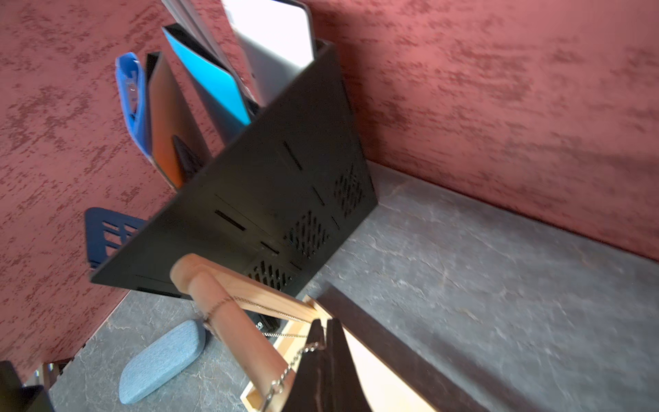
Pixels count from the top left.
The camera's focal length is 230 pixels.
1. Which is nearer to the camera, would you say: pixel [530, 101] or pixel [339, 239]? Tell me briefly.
Closer: pixel [530, 101]
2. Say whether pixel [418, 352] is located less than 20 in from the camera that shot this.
Yes.
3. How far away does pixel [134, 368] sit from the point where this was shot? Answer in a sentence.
It's about 15.2 in away.
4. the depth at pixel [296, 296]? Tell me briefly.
15.4 in from the camera.
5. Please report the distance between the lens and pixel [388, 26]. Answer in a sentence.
Pixel [388, 26] sits about 9.9 in away.
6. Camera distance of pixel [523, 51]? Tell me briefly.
Somewhere near 7.8 in.
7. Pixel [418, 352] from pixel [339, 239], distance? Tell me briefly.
Roughly 7.1 in in a straight line.
